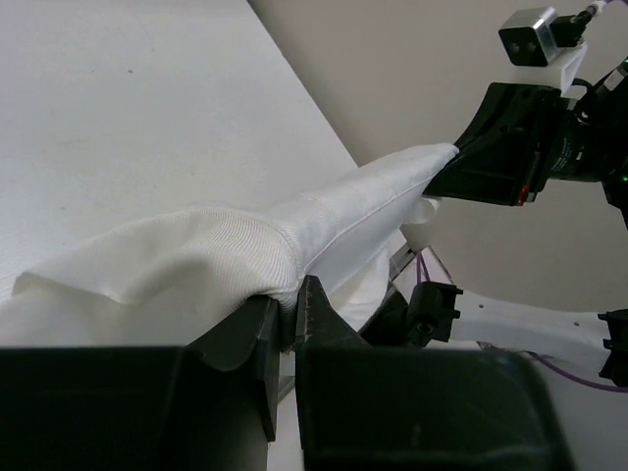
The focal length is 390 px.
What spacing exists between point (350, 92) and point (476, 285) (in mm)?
496

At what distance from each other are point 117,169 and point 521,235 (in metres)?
0.709

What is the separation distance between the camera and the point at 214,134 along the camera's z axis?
0.613 metres

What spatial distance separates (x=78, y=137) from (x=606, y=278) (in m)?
0.873

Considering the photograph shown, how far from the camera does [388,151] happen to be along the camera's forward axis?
82.4 centimetres

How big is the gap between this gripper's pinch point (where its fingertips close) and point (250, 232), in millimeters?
26

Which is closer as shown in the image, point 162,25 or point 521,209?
point 162,25

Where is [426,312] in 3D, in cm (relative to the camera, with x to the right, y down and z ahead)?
(17.7, 10.8, 56.9)

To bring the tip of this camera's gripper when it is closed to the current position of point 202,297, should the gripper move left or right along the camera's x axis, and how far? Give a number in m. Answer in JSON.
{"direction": "left", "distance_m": 0.034}

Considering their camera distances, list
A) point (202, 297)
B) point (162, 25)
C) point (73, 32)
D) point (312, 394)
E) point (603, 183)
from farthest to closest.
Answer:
point (162, 25) → point (73, 32) → point (603, 183) → point (202, 297) → point (312, 394)

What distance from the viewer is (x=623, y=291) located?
2.239 feet

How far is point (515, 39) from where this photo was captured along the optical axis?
0.319 m

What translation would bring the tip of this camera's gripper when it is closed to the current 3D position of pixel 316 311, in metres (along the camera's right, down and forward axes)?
(0.008, 0.002, -0.048)

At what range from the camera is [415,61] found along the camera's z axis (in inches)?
28.21

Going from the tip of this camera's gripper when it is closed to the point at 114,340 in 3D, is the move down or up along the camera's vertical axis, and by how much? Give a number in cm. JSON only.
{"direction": "down", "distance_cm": 2.4}

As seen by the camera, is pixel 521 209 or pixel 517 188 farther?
pixel 521 209

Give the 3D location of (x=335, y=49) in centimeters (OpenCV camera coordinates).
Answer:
(5.9, -39.4, 79.6)

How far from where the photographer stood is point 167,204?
0.507 meters

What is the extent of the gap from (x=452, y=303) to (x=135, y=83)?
56.5cm

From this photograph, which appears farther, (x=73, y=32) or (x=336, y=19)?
(x=336, y=19)

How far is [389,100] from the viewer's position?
777 mm

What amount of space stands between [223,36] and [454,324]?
0.653 m

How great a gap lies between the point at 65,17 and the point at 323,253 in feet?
1.918

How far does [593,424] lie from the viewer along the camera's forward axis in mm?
800

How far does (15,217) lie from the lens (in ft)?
1.285

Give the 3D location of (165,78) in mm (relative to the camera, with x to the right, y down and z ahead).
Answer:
(-220, -251, 596)

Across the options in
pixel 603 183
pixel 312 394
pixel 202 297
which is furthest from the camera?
pixel 603 183
